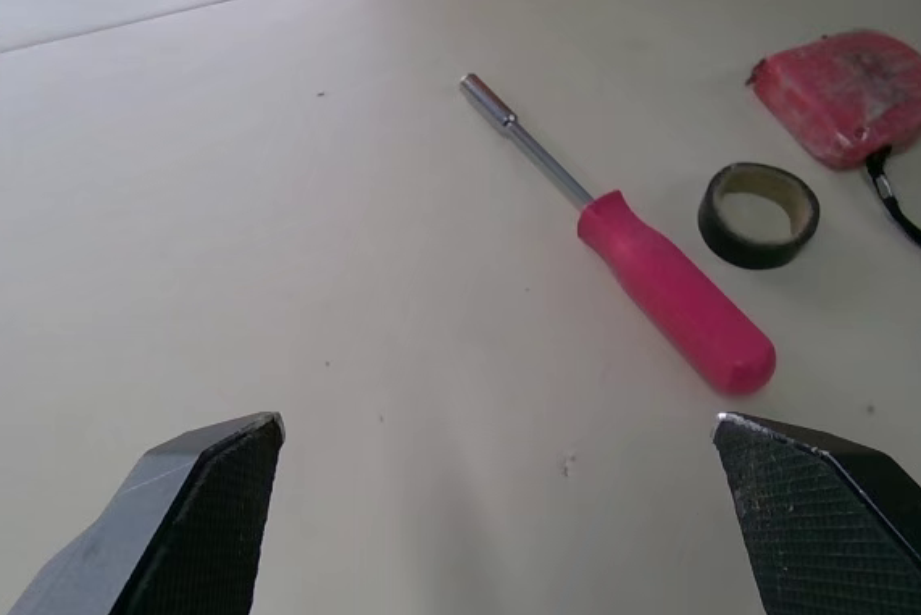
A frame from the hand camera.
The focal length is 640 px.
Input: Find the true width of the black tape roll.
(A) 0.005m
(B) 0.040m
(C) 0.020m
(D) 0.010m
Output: (B)
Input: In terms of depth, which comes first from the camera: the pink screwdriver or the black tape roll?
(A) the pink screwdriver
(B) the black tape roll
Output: (A)
